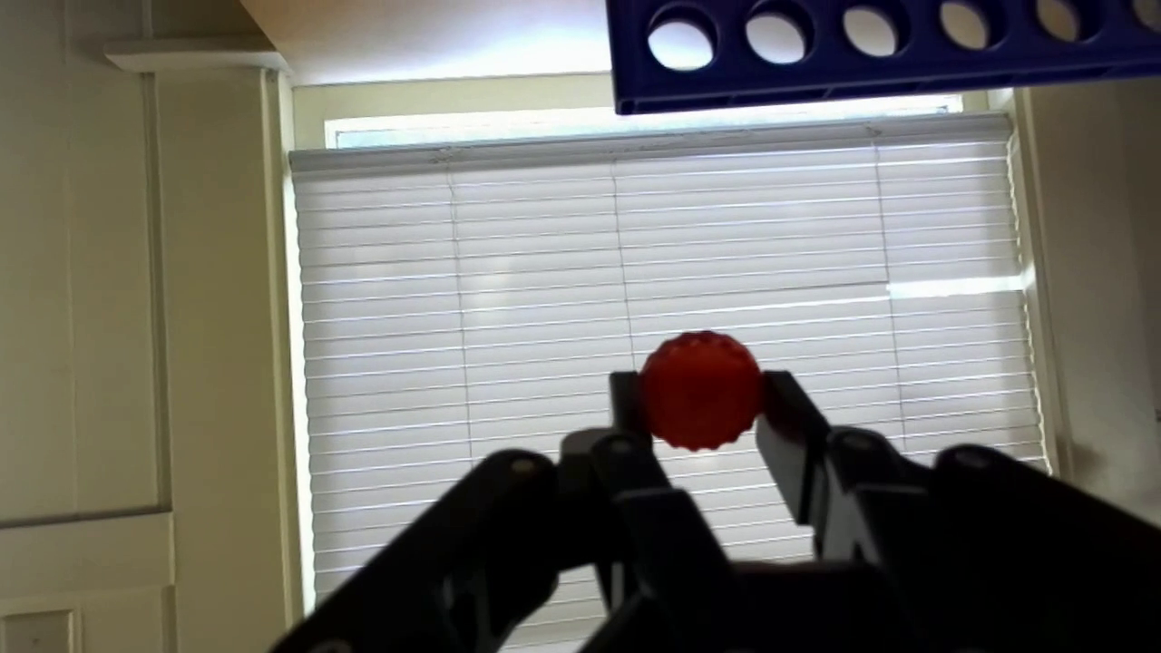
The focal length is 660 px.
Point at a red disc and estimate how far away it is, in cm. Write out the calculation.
Position in the image: (699, 375)
Edge pixels: (697, 333), (706, 447)
Size in pixels = √((706 − 697)² + (447 − 333)²) = 114 px
Physical size ≈ 2.8 cm
Depth = focal length × physical size / size in pixels = 660 × 2.8 / 114 = 16.2 cm
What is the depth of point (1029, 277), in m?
0.843
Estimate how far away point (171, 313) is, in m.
0.728
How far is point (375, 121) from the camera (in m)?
0.802
